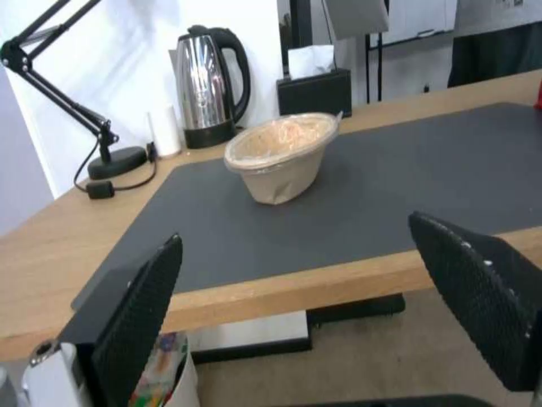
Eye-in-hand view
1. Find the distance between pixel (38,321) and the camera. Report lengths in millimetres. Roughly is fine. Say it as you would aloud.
Two hundred fifty-eight millimetres.
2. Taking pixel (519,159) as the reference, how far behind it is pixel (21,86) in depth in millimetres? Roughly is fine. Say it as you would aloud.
Four hundred ninety-one millimetres.
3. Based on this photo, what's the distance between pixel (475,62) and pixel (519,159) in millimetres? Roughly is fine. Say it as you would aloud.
One thousand seventy-eight millimetres.
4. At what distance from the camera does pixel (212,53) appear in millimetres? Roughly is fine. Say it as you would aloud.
Seven hundred three millimetres.
